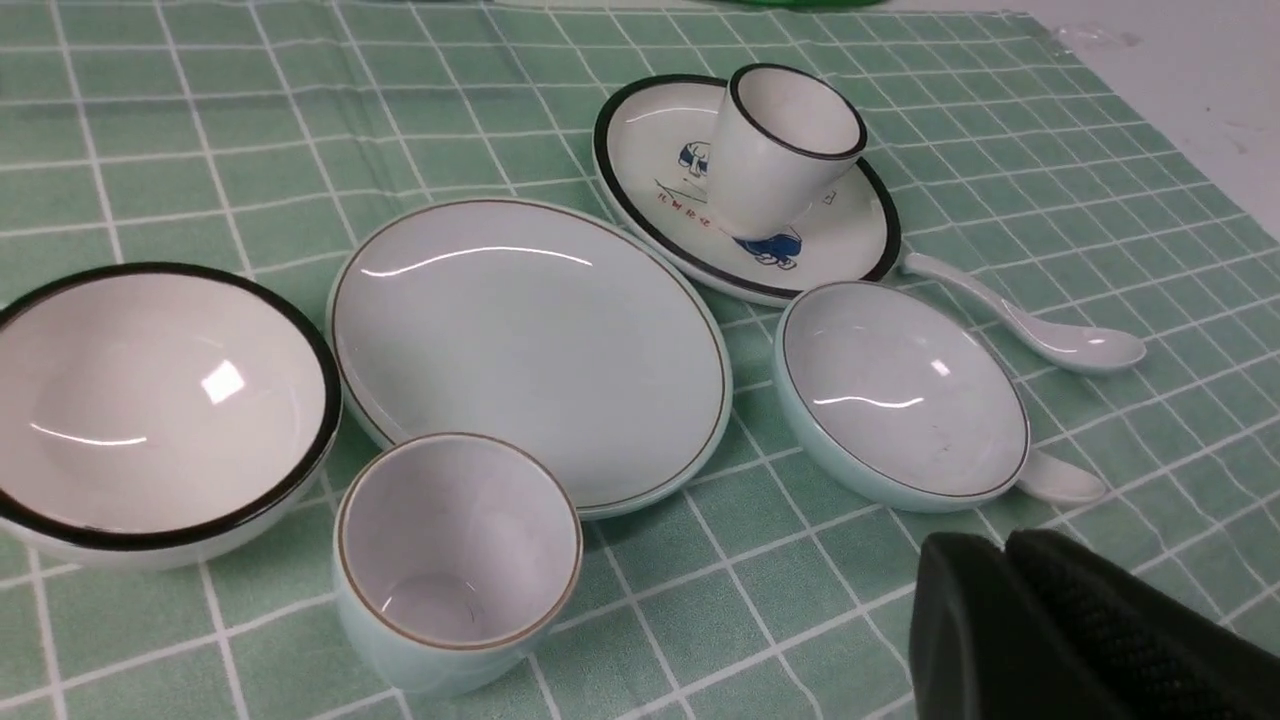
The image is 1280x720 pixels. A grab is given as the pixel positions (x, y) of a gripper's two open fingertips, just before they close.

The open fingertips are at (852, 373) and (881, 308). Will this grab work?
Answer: Yes

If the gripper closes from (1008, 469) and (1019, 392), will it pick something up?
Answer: No

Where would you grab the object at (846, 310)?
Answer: [[739, 314], [830, 383]]

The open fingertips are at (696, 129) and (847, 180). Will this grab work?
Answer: Yes

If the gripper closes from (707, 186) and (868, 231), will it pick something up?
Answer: No

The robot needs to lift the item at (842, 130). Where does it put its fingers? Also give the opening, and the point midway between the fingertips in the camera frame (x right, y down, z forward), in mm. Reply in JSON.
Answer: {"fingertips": [[701, 117], [848, 194]], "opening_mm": 90, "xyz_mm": [71, -116, 490]}

